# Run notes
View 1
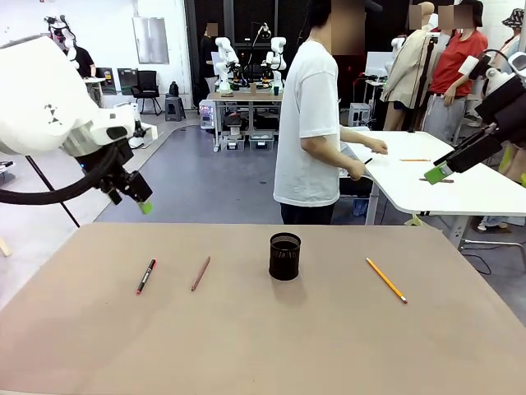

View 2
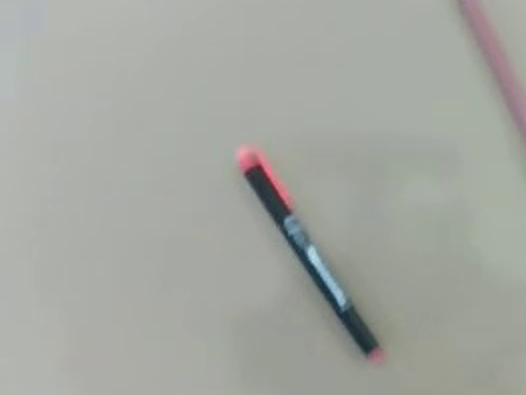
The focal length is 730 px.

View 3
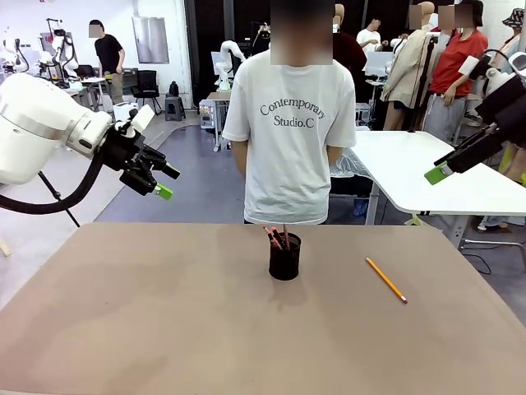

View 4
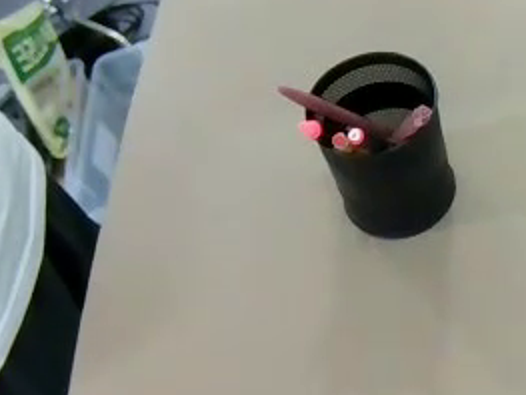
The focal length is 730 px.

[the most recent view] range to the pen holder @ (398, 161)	42.4 cm
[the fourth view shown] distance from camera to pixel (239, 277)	52.5 cm
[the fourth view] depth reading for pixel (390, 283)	48.0 cm
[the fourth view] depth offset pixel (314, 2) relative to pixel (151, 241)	8.7 cm
